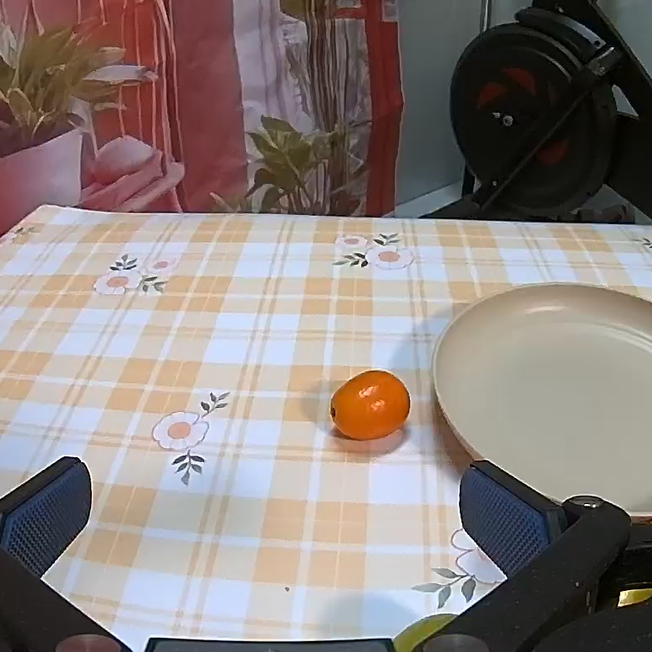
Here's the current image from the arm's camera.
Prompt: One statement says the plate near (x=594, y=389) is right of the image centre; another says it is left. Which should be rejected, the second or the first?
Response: the second

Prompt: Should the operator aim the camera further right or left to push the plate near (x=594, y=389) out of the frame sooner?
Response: left

